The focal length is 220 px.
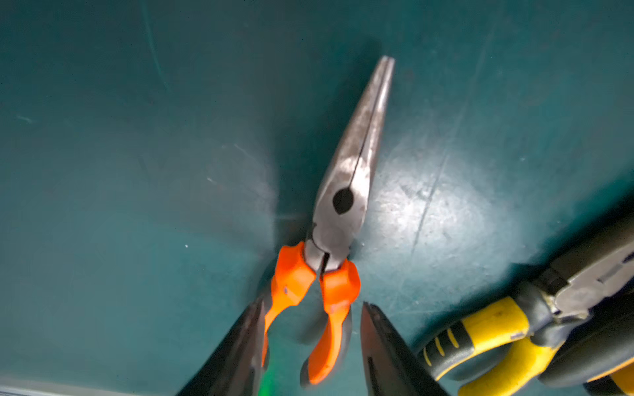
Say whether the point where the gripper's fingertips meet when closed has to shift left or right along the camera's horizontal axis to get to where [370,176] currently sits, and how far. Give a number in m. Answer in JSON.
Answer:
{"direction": "right", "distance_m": 0.020}

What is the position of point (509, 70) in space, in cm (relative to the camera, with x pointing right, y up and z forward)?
(6.3, 3.6, 7.1)

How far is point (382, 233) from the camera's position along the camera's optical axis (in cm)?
10.5

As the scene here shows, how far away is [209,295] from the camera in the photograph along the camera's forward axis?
0.14 m

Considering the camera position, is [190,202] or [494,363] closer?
[190,202]

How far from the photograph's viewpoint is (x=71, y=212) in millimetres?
116

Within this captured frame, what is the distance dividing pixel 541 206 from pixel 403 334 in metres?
0.10

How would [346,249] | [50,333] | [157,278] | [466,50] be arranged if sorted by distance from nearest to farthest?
[466,50]
[346,249]
[157,278]
[50,333]

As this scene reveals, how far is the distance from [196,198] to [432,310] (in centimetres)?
13.9

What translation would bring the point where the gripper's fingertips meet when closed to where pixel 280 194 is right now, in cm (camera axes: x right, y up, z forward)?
(-1.5, 4.9, 0.4)

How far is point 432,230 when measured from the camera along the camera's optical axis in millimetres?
102

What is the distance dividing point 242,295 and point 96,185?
9.2 centimetres

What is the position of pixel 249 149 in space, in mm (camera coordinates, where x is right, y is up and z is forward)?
(-26, 16, 91)

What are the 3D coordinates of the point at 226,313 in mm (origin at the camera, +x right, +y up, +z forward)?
(-57, -75, 145)

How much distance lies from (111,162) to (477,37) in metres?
0.15

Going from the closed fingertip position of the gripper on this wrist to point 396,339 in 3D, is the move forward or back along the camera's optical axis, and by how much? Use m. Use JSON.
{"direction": "back", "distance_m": 0.022}

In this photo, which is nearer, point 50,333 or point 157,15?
point 157,15

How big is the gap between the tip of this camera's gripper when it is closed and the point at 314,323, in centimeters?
5.5

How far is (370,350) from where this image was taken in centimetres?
8.7

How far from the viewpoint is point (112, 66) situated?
3.18 inches

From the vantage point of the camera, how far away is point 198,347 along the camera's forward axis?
17.0 cm

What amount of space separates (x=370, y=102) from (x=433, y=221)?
0.197 ft

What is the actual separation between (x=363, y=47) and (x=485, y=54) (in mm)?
38

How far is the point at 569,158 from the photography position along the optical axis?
3.21 inches

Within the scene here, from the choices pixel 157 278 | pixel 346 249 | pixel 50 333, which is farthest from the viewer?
pixel 50 333

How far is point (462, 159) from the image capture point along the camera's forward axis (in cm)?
8.5

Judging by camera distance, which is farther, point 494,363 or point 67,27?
point 494,363
